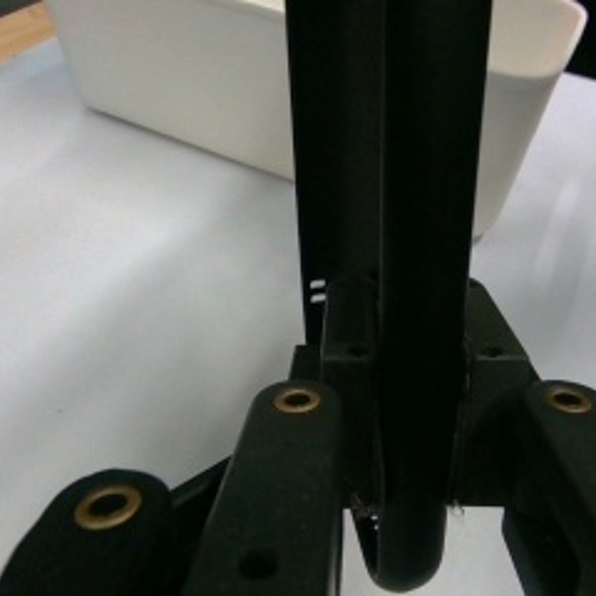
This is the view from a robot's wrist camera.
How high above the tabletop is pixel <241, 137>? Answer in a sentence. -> Its height is 2.2 cm.
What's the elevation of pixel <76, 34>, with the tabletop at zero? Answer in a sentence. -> Its height is 5.3 cm.
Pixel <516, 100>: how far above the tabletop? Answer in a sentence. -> It's 8.3 cm up.
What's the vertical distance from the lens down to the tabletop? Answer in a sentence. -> The camera is at 18.8 cm.
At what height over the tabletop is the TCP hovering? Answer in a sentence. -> The tips are 9.8 cm up.
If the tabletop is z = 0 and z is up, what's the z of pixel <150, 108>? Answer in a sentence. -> It's 2.0 cm up.
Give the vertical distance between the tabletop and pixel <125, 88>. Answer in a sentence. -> Its height is 2.9 cm.
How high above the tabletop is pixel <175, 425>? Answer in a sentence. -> Its height is 0.0 cm.
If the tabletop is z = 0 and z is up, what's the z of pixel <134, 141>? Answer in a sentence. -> Its height is 0.0 cm.
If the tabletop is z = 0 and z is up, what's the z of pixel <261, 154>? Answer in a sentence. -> Its height is 1.6 cm.
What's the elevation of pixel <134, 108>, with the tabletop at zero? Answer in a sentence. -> Its height is 1.7 cm.
